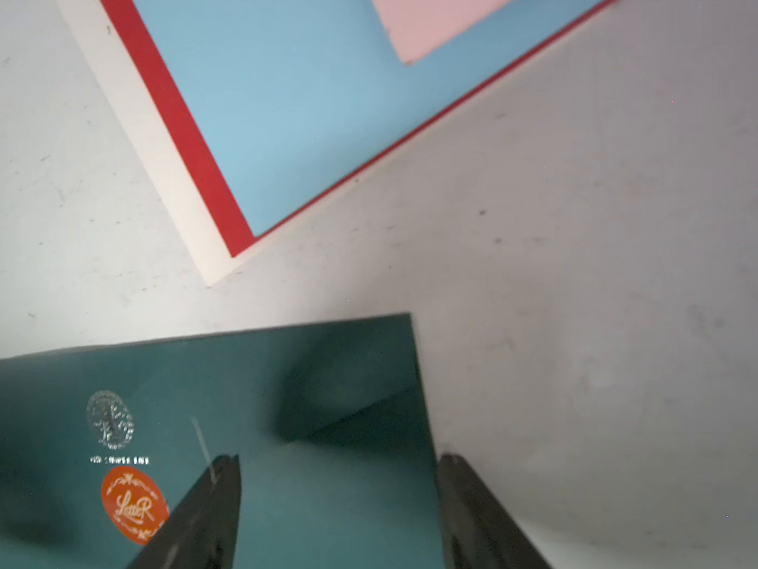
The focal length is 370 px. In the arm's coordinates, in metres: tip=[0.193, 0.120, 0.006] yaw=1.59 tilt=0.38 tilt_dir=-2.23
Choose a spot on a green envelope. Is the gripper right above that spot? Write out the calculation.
Green envelope: pixel (315, 396)
Where the gripper would land: (336, 466)
Error right in the image ≈ -0.006 m
Error up in the image ≈ 0.018 m
Image right, in the arm's axes = (cos(yaw), sin(yaw)) = (cos(1.59), sin(1.59)) = (-0.019, 1.000)
Image up, in the arm's axes = (-sin(yaw), cos(yaw)) = (-1.000, -0.019)
Move = error right × image right + error up × image up = -0.006 × (-0.019, 1.000) + 0.018 × (-1.000, -0.019) = (-0.018, -0.006) m
New position = tip + move = (0.193, 0.120) + (-0.018, -0.006) = (0.175, 0.114) m
Length of the move = √((-0.018)² + (-0.006)²) = 0.019 m
Lined up (within 0.02 m)? 0.019 < 0.02, so yes
